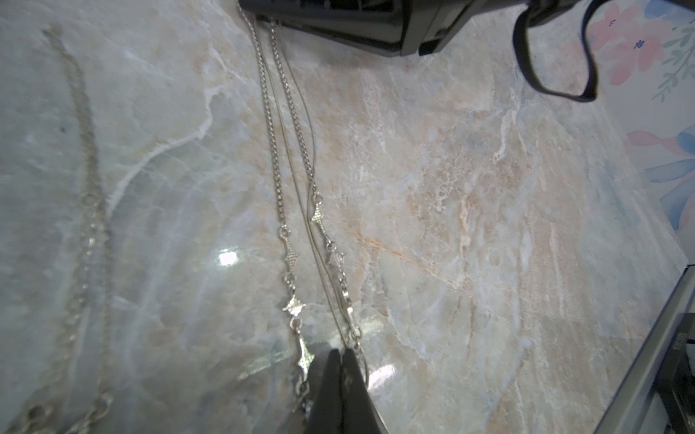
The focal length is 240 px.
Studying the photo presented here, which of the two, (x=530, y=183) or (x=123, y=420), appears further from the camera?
(x=530, y=183)

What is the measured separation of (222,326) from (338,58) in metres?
0.148

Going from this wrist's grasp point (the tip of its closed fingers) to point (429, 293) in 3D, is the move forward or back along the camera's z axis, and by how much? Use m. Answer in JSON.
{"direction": "forward", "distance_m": 0.036}

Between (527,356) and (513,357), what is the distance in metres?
0.015

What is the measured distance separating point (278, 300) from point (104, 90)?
9.6 centimetres

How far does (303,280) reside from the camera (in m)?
0.102

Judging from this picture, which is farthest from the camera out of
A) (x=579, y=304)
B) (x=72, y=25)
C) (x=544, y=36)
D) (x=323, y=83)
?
(x=544, y=36)

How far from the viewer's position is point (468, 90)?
214 mm

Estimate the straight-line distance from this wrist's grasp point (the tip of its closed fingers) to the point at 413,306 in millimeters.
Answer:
48

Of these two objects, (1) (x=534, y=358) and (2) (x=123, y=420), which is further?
(1) (x=534, y=358)

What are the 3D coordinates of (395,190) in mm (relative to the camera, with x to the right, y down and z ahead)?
(31, -17, 141)

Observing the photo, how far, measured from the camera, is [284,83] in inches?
4.94

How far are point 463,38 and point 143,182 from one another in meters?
0.288

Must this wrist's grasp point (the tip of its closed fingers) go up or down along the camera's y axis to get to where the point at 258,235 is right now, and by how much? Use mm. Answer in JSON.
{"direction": "up", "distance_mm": 45}

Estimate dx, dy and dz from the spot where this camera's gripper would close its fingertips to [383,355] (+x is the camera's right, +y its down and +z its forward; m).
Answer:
(0.019, 0.006, 0.014)

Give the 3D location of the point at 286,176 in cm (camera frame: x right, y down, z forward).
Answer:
(-2.6, -1.9, 11.2)

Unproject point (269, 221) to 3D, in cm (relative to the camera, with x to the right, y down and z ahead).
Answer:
(-3.1, 0.1, 10.3)

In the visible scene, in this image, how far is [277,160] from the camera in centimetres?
11.2

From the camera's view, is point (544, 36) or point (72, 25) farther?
point (544, 36)

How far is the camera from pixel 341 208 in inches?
4.74

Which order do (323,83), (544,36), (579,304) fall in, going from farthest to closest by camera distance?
(544,36) → (579,304) → (323,83)

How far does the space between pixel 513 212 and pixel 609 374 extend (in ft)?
0.476

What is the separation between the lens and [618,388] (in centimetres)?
19.7

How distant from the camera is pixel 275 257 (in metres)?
0.100

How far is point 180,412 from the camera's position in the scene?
7.4 cm

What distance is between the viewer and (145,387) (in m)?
0.073
